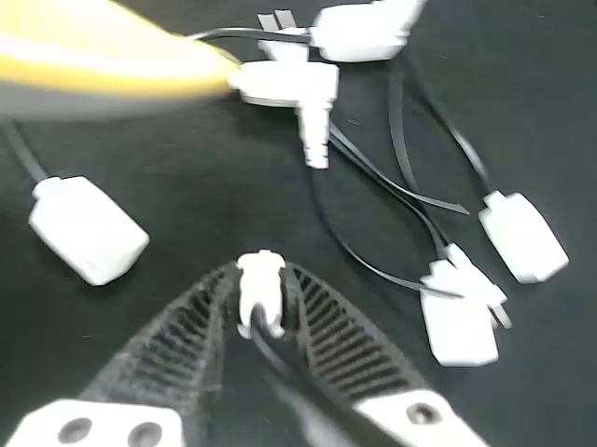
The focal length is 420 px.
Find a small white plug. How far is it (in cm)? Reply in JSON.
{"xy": [259, 296], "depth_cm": 11.9}
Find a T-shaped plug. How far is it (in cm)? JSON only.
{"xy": [294, 88], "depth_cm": 24.3}
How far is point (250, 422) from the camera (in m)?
0.221
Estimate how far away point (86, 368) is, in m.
0.207
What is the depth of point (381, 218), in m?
0.262
